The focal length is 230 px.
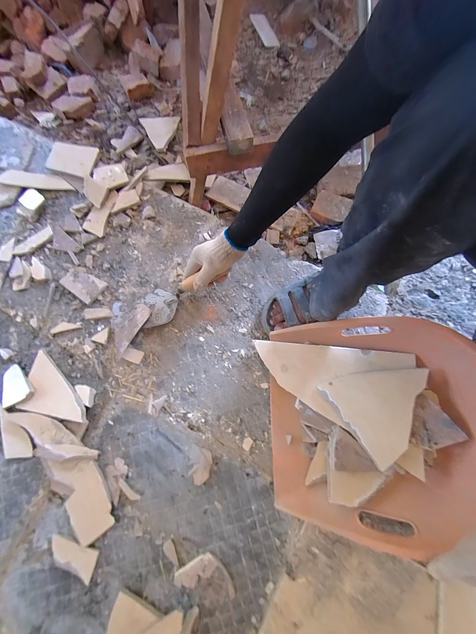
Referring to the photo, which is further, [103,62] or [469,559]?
[103,62]

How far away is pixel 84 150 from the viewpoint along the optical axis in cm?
69.6

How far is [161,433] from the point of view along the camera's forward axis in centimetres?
53.3

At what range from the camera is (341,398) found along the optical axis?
47.3 centimetres

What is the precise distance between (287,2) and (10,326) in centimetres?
179.5

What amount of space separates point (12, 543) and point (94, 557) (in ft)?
0.61

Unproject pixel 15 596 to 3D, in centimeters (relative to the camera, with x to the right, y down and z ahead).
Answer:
(-44.1, 55.5, 46.5)

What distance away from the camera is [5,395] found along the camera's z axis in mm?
546

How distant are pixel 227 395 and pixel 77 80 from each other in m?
1.21

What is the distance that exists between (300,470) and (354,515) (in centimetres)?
11.4

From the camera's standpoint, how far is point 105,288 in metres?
0.61

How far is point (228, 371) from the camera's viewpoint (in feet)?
1.85

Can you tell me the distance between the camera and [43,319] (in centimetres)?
59.9

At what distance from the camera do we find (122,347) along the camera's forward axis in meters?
0.55

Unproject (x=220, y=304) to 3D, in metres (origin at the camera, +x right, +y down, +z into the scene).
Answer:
(-0.046, -0.032, 0.606)

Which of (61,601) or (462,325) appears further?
(462,325)

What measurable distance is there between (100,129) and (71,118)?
0.342 ft

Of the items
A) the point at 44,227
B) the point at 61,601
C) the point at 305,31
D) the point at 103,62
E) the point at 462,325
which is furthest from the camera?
the point at 305,31

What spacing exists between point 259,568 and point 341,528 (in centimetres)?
18.8

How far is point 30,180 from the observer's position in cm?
68.0

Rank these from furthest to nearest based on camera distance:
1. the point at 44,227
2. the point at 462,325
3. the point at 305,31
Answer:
the point at 305,31 → the point at 44,227 → the point at 462,325

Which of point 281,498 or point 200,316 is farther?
point 200,316

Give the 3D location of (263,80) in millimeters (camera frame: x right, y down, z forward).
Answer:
(106, -972, 960)
